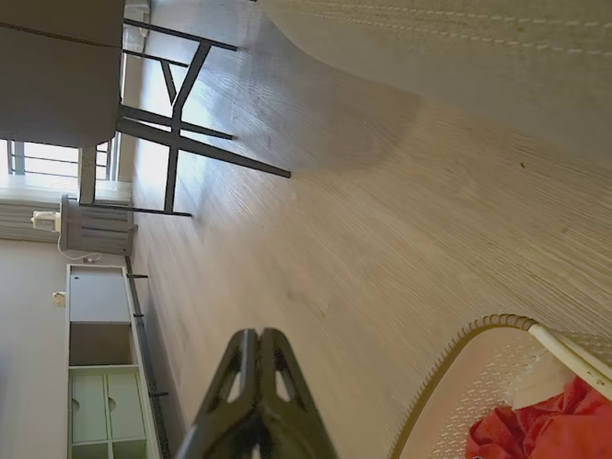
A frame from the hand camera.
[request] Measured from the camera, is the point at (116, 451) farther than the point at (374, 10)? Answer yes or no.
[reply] yes
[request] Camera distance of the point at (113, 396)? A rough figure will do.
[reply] 191 centimetres
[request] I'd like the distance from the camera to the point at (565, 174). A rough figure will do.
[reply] 52 centimetres
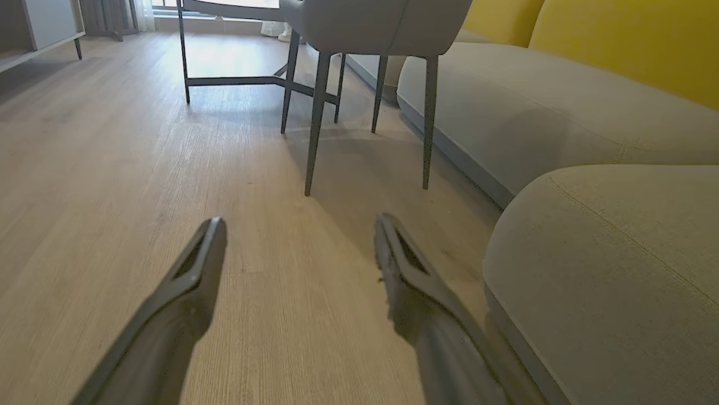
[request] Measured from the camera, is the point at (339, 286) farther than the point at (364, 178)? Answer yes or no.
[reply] no
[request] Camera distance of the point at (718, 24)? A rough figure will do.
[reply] 117 centimetres
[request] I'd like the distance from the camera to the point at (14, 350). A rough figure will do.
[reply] 58 centimetres
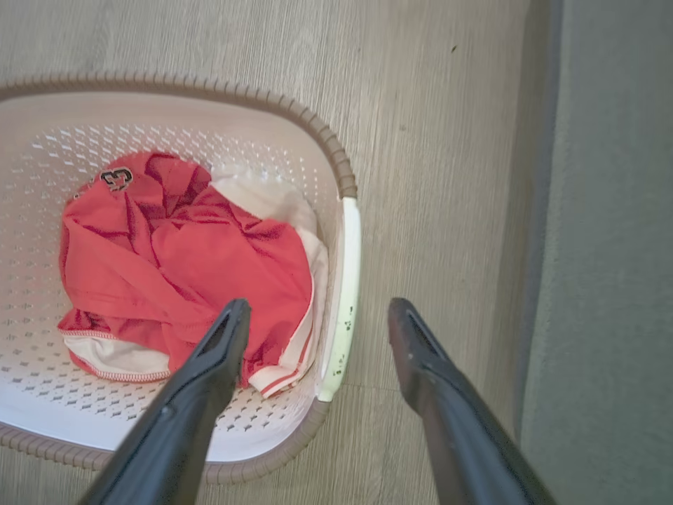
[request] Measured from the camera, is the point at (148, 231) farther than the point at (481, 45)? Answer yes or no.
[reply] no
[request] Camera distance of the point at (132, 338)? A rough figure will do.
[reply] 29 centimetres
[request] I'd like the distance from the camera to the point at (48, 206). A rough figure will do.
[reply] 29 centimetres
